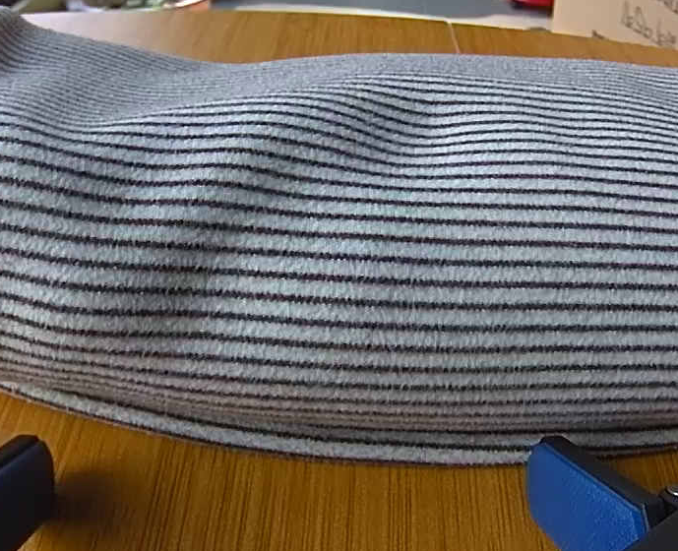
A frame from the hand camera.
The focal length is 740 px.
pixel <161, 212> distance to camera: 12.9 centimeters.
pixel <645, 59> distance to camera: 35.8 centimeters.
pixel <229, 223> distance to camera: 13.2 centimeters.
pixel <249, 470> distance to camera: 15.6 centimeters.
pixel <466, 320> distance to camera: 13.4 centimeters.
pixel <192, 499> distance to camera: 14.9 centimeters.
